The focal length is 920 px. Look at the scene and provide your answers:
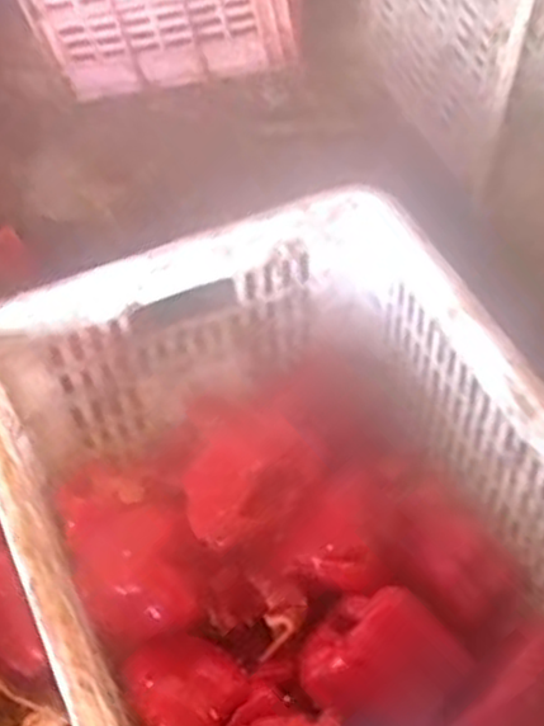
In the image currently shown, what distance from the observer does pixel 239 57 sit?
1194mm

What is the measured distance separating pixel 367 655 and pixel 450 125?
0.713 metres

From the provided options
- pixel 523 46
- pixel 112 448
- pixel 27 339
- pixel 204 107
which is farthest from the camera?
pixel 204 107

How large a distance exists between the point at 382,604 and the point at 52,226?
0.683m

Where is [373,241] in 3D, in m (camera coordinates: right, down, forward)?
(0.081, -0.092, 0.765)

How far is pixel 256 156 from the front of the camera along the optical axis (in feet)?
4.023

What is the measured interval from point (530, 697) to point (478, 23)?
69.1cm

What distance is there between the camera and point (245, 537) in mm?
689

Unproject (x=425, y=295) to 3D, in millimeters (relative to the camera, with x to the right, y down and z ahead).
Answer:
(119, -49, 733)

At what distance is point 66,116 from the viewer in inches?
49.62

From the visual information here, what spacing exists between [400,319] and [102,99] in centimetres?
65.4

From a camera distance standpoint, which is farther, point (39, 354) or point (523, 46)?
point (523, 46)

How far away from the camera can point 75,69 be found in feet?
4.002

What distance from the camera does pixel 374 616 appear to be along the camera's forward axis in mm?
643

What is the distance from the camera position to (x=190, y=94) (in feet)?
4.234

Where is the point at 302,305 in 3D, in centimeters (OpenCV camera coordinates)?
(2.7, -4.6, 82.6)

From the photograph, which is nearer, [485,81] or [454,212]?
[485,81]

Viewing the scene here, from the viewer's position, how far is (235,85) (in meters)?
1.304

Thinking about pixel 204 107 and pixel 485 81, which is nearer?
pixel 485 81

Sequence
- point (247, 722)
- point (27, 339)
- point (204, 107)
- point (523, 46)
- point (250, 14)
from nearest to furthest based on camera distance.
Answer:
point (247, 722) < point (27, 339) < point (523, 46) < point (250, 14) < point (204, 107)

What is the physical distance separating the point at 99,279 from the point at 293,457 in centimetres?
20.1

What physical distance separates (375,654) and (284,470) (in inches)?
6.47

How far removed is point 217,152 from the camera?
1226 millimetres
